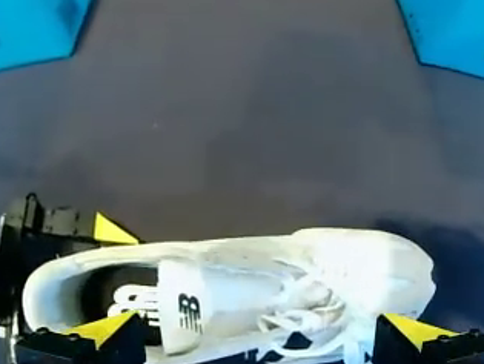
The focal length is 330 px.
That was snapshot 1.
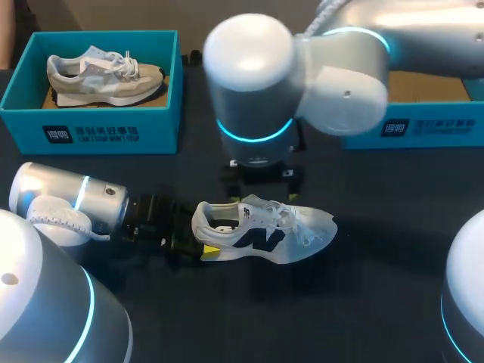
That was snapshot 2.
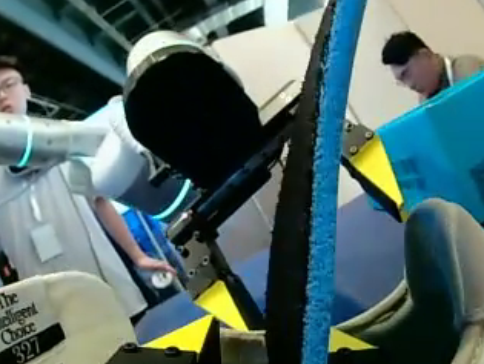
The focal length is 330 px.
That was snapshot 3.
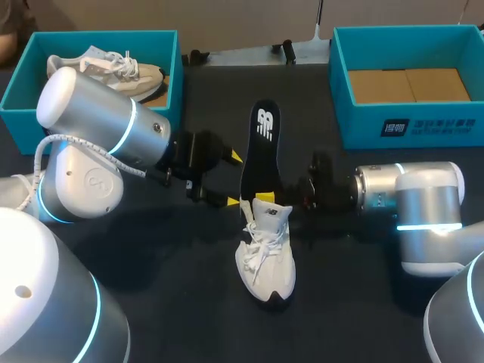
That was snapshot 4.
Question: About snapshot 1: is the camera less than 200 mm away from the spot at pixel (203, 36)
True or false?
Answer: False.

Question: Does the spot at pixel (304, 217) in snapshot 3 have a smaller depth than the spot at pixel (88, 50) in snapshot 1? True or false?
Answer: True.

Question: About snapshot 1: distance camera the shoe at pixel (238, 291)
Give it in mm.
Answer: Approximately 171 mm.

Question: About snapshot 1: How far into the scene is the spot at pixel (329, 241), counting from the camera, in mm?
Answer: Approximately 216 mm.

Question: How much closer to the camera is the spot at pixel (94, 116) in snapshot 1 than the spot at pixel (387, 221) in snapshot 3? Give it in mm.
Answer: 195 mm.

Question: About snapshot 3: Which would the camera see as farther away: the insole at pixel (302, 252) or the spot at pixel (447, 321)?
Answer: The spot at pixel (447, 321).

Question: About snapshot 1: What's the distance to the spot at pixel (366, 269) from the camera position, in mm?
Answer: Approximately 202 mm.

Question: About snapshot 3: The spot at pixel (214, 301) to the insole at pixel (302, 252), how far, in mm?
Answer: Approximately 110 mm.

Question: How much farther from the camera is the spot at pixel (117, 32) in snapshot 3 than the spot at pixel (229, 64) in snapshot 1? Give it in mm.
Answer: 4844 mm.

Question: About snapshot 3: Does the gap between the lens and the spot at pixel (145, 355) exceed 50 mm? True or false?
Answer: True.

